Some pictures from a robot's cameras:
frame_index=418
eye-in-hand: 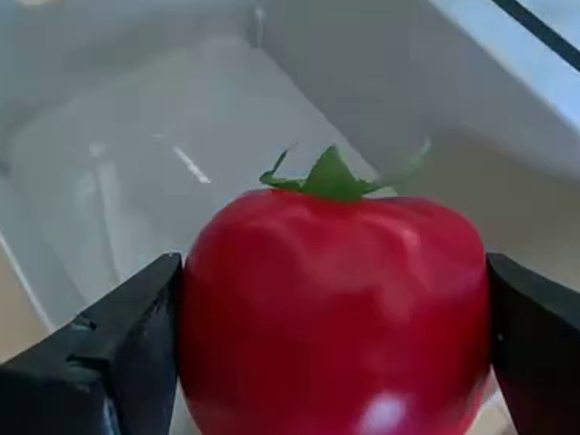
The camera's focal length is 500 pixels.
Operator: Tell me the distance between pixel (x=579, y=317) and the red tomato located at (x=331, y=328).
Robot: roughly 1.5 inches
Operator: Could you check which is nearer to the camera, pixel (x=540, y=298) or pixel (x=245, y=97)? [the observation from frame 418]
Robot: pixel (x=540, y=298)
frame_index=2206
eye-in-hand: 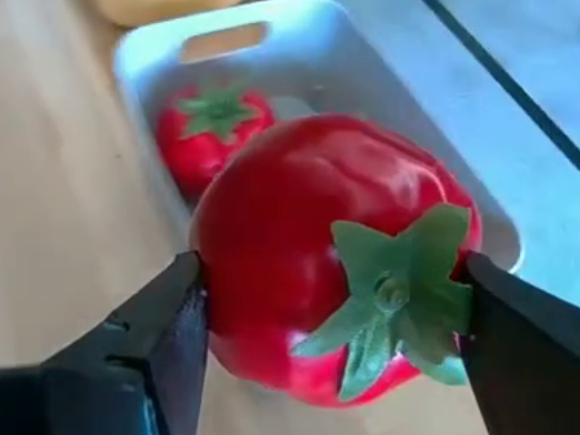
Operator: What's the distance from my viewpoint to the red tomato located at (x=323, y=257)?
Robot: roughly 3.7 inches
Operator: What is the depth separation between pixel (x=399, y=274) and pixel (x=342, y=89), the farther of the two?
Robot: roughly 7.9 inches
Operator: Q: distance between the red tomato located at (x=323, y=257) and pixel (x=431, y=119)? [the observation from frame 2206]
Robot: roughly 7.2 inches
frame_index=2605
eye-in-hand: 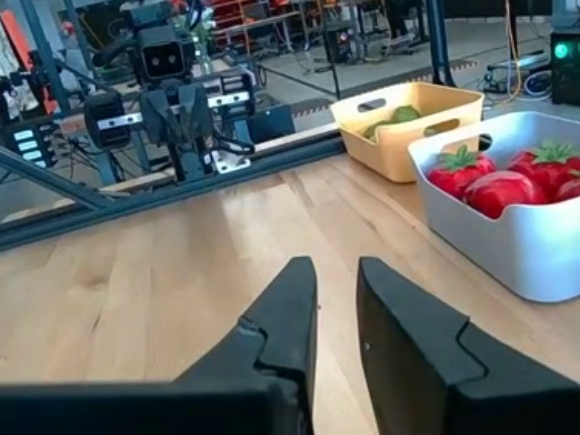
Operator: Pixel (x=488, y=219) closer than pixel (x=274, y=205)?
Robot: yes
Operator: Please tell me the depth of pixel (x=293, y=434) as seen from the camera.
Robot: roughly 1.7 inches
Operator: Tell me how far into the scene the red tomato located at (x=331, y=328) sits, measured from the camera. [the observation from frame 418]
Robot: roughly 3.1 inches
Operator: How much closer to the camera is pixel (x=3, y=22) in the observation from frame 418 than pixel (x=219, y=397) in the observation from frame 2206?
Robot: 3.1 inches
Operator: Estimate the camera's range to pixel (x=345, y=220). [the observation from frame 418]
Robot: roughly 3.4 inches
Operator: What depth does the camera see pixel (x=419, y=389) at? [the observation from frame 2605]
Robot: roughly 2.8 inches
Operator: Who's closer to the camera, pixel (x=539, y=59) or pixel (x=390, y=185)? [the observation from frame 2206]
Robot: pixel (x=390, y=185)
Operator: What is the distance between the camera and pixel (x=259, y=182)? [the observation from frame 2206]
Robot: roughly 3.9 inches
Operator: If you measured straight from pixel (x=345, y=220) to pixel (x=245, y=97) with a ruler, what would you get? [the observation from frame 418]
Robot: roughly 5.4 inches
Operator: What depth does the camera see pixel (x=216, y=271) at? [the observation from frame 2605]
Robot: roughly 19.4 inches
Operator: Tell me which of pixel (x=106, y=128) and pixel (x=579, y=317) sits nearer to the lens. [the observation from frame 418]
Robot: pixel (x=579, y=317)
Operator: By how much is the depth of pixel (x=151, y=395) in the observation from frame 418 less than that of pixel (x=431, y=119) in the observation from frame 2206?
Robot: 6.7 inches
